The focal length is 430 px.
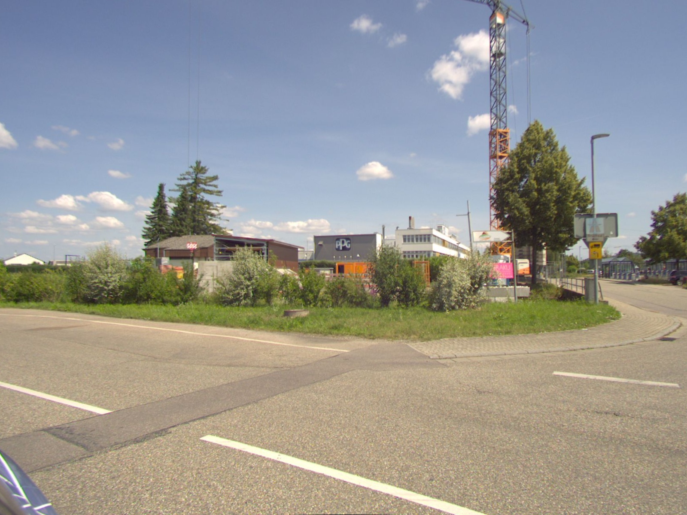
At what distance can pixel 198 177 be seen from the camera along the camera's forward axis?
7063 centimetres

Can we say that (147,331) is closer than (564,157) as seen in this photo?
Yes

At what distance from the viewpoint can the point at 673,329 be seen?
10.8 m

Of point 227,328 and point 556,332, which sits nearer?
point 556,332

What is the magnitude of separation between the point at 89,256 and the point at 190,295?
5.68m

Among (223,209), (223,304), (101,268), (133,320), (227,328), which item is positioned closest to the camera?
(227,328)

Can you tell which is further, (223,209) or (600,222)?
(223,209)

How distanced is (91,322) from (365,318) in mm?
8969

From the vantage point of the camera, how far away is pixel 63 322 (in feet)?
46.6

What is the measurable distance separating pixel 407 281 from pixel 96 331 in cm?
1019

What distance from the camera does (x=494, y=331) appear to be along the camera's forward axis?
33.1 feet

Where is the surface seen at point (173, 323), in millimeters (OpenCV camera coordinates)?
(-5452, 2073, 13779)

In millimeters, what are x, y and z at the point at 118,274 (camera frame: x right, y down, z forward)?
(-10605, 758, 20308)

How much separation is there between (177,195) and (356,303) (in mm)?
60486

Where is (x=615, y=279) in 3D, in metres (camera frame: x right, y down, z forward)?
(38.56, 3.03, 60.50)

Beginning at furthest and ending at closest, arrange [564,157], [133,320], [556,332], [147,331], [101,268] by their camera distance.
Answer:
[564,157]
[101,268]
[133,320]
[147,331]
[556,332]

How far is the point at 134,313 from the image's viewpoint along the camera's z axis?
52.6 ft

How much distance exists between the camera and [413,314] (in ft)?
45.3

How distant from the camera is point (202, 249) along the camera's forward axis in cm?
5556

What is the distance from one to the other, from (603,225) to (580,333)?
7.67 m

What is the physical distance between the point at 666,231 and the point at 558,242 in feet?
89.4

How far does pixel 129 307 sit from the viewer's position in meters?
19.5

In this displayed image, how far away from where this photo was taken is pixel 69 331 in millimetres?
11533
